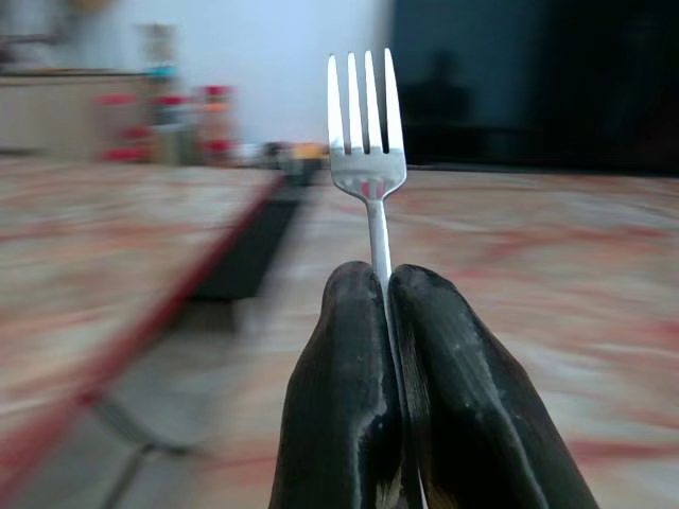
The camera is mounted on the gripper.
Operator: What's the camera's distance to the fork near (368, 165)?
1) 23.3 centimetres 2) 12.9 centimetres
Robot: 2) 12.9 centimetres
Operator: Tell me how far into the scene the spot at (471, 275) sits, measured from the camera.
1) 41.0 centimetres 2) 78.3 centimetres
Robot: 1) 41.0 centimetres
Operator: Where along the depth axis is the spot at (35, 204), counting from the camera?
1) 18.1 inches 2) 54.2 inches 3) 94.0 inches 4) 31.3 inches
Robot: 4) 31.3 inches
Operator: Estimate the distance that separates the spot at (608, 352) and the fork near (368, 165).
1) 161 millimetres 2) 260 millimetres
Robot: 2) 260 millimetres
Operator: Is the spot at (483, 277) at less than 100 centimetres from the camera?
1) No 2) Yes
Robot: 2) Yes
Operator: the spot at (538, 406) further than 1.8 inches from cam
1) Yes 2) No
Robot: 1) Yes
